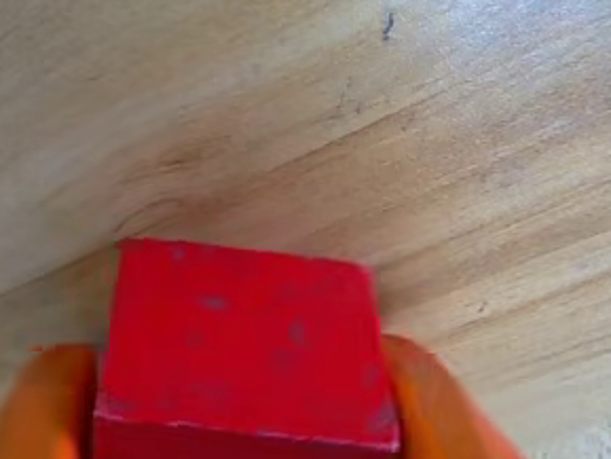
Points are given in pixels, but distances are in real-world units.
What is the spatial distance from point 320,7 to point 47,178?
4.8 centimetres

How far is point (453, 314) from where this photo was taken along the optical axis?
0.15 m

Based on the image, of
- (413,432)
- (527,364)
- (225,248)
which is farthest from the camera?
(527,364)

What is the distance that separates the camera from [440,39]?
0.12 meters

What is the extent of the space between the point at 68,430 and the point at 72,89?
49 mm

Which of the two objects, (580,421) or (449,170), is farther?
(580,421)

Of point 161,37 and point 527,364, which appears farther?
point 527,364

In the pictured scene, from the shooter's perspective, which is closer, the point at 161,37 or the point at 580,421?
the point at 161,37

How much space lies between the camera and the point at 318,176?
0.427ft

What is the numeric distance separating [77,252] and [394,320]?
5.6 cm

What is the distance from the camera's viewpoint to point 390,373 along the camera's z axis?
0.413ft

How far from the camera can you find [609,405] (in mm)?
163

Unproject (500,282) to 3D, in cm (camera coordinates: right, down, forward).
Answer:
(3.2, 0.9, 14.4)

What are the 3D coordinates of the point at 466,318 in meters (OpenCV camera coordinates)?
(0.027, 0.016, 0.148)

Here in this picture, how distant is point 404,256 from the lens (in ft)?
0.46

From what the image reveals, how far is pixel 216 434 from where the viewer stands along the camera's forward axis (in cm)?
10.7

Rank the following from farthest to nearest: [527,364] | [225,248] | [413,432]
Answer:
[527,364] → [225,248] → [413,432]

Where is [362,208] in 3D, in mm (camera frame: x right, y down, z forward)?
(9, -3, 134)

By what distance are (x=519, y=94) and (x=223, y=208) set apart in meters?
0.05

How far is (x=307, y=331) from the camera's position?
123mm

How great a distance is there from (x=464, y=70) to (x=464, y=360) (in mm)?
56

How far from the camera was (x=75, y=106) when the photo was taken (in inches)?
4.75
